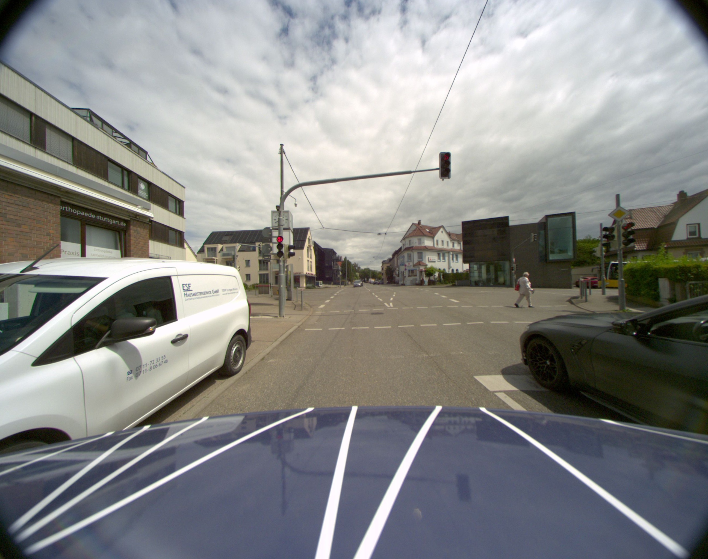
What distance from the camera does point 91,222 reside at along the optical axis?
7393 millimetres

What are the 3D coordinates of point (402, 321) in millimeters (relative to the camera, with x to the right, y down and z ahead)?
(1723, 1448, 9176)

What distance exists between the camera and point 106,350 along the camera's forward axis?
192 centimetres

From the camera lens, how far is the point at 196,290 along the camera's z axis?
329 cm

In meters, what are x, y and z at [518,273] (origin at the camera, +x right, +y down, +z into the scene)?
(22.61, -1.19, 34.45)

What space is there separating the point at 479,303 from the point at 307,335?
10.4m

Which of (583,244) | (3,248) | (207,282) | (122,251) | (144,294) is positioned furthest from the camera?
(583,244)

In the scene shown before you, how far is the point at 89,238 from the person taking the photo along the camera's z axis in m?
7.57

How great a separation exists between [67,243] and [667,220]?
5030 cm

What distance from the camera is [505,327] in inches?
301

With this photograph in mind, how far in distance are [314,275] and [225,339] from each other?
5334 cm

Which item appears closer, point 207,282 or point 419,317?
point 207,282

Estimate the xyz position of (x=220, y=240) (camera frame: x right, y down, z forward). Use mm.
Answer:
(-28047, -8723, 51803)

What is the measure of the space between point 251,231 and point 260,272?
10673 mm

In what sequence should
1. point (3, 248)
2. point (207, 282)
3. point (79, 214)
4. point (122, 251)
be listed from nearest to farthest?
point (207, 282) < point (3, 248) < point (79, 214) < point (122, 251)

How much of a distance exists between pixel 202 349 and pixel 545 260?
40.7 metres

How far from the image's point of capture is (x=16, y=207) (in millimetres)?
5641

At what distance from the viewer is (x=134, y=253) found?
8639mm

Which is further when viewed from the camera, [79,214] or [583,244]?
[583,244]

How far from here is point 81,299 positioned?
206 cm

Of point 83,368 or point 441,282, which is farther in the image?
point 441,282

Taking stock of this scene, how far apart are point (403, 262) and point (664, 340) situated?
51993 mm

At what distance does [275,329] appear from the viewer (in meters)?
8.04
